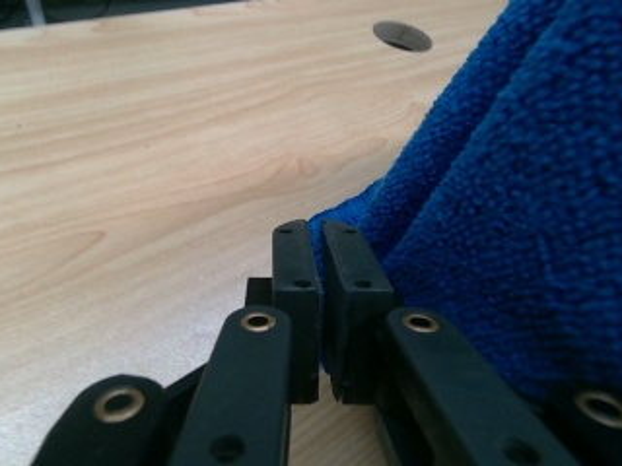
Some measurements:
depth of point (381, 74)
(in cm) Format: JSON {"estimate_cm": 30}
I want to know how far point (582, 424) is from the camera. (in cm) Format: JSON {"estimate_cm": 6}
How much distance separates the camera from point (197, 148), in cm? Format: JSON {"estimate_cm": 21}
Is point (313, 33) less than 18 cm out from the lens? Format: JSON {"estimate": false}
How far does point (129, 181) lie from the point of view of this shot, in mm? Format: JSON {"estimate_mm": 186}
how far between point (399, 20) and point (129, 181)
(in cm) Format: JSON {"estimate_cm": 28}
